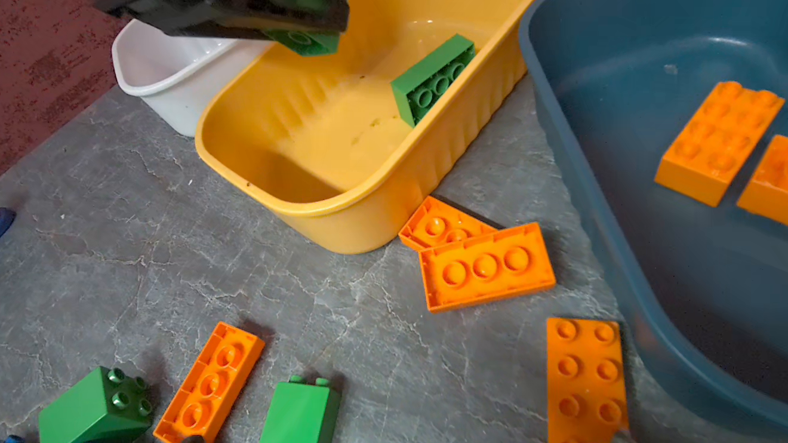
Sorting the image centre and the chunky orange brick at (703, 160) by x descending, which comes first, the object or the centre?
The object
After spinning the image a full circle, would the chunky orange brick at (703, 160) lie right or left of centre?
Right
